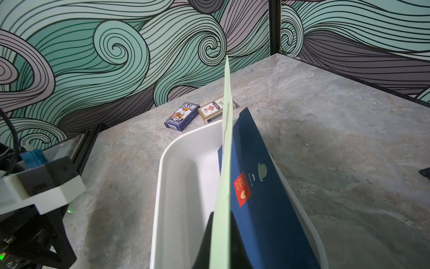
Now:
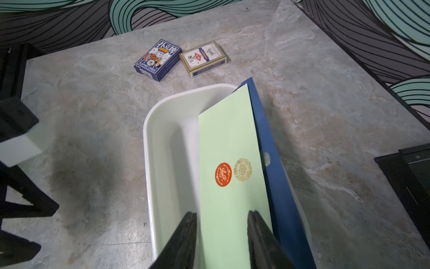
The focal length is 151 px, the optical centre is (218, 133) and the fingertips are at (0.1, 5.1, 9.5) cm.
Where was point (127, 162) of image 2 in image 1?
[149, 197]
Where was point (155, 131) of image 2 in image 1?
[171, 166]
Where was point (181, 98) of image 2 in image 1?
[191, 135]
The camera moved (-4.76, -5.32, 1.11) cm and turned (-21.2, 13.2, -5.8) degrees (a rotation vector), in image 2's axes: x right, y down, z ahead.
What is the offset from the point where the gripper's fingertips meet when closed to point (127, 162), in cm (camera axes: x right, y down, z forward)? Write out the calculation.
Same point in image 1: (149, 197)
Lens distortion: small, but non-square pixels can throw off triangulation
Estimated depth ≈ 25.3 cm
Right of the camera ≈ -15.5 cm
Down from the camera ≈ 4.6 cm
Offset = (right, down, depth) − fingertips = (-15.5, 4.6, 25.3) − (0.1, 5.1, 9.5) = (-15.6, -0.5, 15.8) cm
If I closed now, would that point be between the fingertips? no
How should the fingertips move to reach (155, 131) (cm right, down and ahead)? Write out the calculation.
Same point in image 1: (171, 166)
Lens distortion: small, but non-square pixels can throw off triangulation
Estimated depth ≈ 23.1 cm
Right of the camera = (x − centre x) × depth / focal length = (155 − 218) × 23.1 / 151 = -9.6 cm
Down from the camera = (y − centre y) × depth / focal length = (131 − 133) × 23.1 / 151 = -0.3 cm
Offset = (right, down, depth) − fingertips = (-9.6, -0.3, 23.1) − (0.1, 5.1, 9.5) = (-9.7, -5.4, 13.6) cm
If I closed now, would that point be between the fingertips? no
